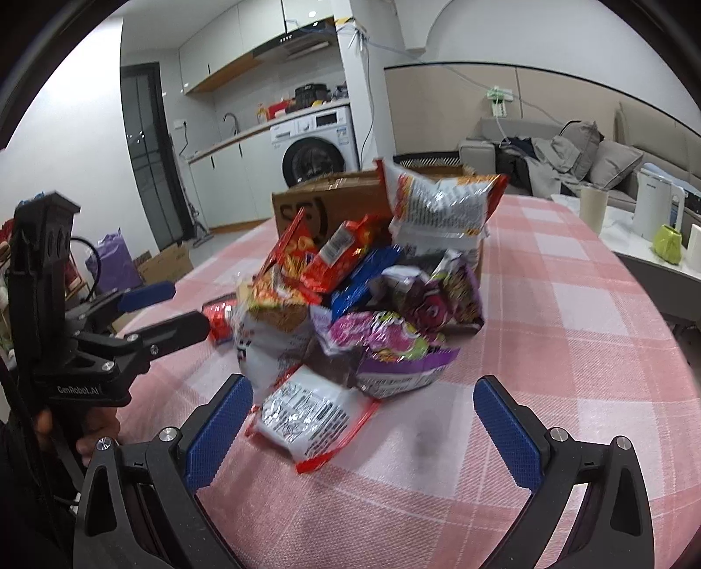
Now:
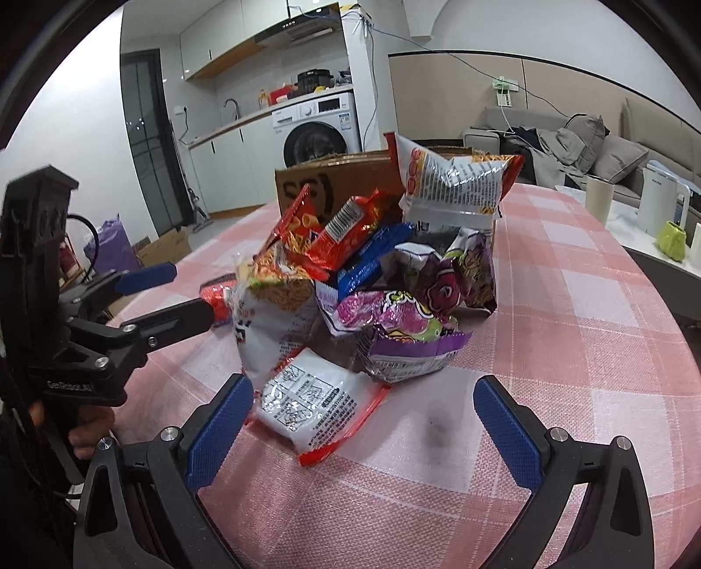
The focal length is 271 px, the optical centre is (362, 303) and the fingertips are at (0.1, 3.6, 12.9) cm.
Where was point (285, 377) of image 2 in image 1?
[283, 392]
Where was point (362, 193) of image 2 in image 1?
[354, 217]
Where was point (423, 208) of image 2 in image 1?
[409, 232]
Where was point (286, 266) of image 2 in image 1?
[283, 289]
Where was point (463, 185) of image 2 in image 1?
[447, 209]
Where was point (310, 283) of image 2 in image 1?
[304, 307]
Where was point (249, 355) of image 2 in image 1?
[250, 373]
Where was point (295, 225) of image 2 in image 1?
[291, 248]
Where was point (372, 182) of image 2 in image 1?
[364, 205]
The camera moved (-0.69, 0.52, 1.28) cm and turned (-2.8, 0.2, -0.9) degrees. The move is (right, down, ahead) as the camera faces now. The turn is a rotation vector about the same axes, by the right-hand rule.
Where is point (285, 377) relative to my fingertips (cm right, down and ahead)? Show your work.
Match in image 1: (283, 392)
Lens distortion: small
Corrected for the turn = (283, 392) rotated by (2.8, -0.2, 0.9) degrees = (282, 376)
Disparity in x = 282 - 285 = -3 px, too small to triangulate
Depth by eye ≈ 16.7 cm
Right of the camera ≈ -5.0 cm
Down from the camera ≈ 4.8 cm
Offset = (right, down, depth) - fingertips = (-5.0, 4.8, 16.7) - (0.1, 3.6, 12.9) = (-5.1, 1.2, 3.8) cm
Would closing now pinch that exact spot? no
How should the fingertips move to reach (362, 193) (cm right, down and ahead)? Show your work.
Match in image 1: (354, 217)
Lens distortion: small
Corrected for the turn = (354, 217) rotated by (2.8, -0.2, 0.9) degrees = (354, 202)
Disparity in y = 202 - 193 = 9 px, too small to triangulate
Depth by eye ≈ 24.8 cm
Right of the camera ≈ 0.0 cm
Down from the camera ≈ -10.8 cm
Offset = (right, down, depth) - fingertips = (0.0, -10.8, 24.8) - (0.1, 3.6, 12.9) = (-0.1, -14.4, 11.9) cm
Would closing now pinch that exact spot? no
